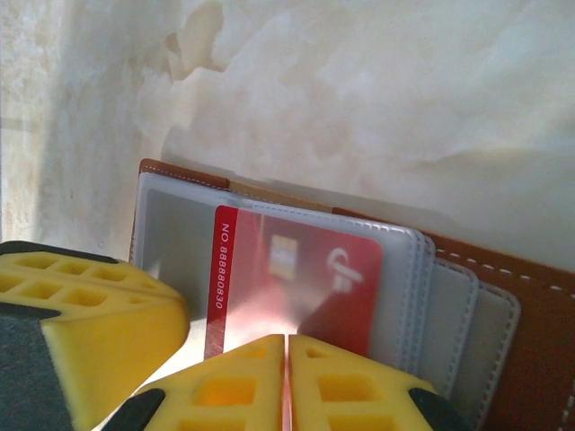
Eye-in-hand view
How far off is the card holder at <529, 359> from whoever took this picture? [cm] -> 6.5 centimeters
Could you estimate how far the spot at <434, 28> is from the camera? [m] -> 0.076 meters
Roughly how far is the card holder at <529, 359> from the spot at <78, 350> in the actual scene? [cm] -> 10.3 centimeters
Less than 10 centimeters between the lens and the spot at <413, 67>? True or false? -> true
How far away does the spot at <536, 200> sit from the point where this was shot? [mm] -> 65 millimeters
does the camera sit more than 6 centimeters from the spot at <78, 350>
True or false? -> true
